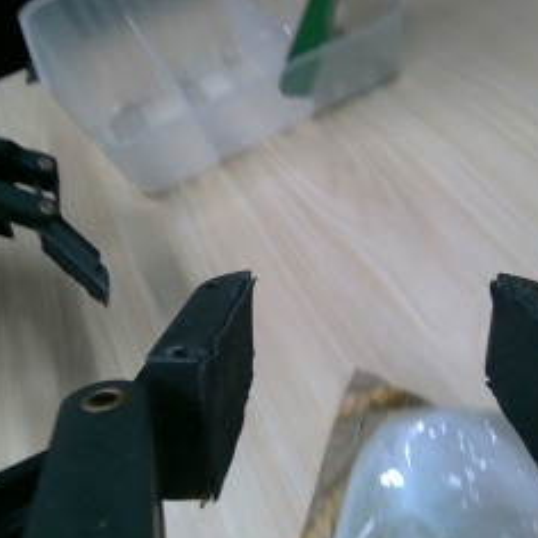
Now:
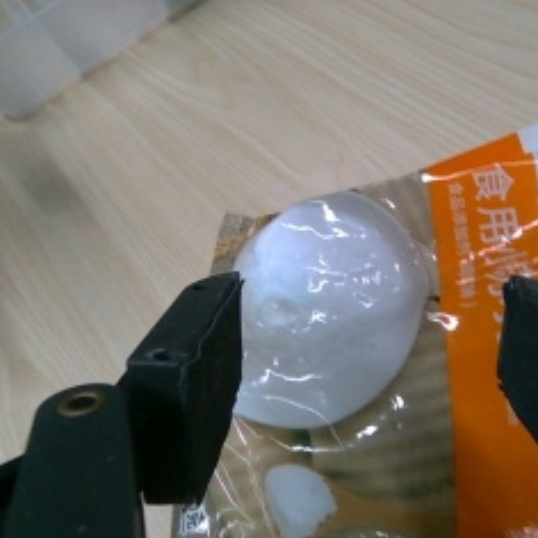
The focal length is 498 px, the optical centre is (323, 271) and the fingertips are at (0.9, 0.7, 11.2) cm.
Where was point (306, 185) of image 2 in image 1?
[441, 348]
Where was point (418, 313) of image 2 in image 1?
out of view
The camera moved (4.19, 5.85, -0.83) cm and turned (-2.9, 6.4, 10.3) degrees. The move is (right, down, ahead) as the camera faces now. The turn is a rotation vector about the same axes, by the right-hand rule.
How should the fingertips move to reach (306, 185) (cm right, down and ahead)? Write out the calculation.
Match in image 1: (441, 348)
Lens distortion: small
Corrected for the turn = (441, 348) rotated by (2.9, -6.4, -10.3) degrees = (393, 304)
Shift in y = 304 - 185 = 119 px
Pixels from centre = 304 - 271 = 33 px
Depth = (focal length × move down - pixels from centre × move ahead) / shift = (498 × 5.85 - 33 × (-0.83)) / 119 = (2913.3 - (-27.39)) / 119 = 2940.69 / 119 = 24.7 cm
Right of the camera = (x - centre x) × depth / focal length = (306 - 323) × 24.7 / 498 = -0.8 cm
Down from the camera = (y - centre y) × depth / focal length = (185 - 271) × 24.7 / 498 = -4.3 cm
From the fingertips = (right, down, depth) - fingertips = (-0.8, -4.3, 24.7) - (0.9, 0.7, 11.2) = (-1.7, -5.0, 13.5) cm
Between the fingers? no
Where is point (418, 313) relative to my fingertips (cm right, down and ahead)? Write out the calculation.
Match in image 1: out of view, so can't triangulate
Depth ≈ 15.5 cm
Right of the camera = (x - centre x) × depth / focal length = (418 - 323) × 15.5 / 498 = 3.0 cm
Down from the camera = (y - centre y) × depth / focal length = (313 - 271) × 15.5 / 498 = 1.3 cm
From the fingertips = (right, down, depth) - fingertips = (3.0, 1.3, 15.5) - (0.9, 0.7, 11.2) = (2.1, 0.6, 4.3) cm
Between the fingers? no
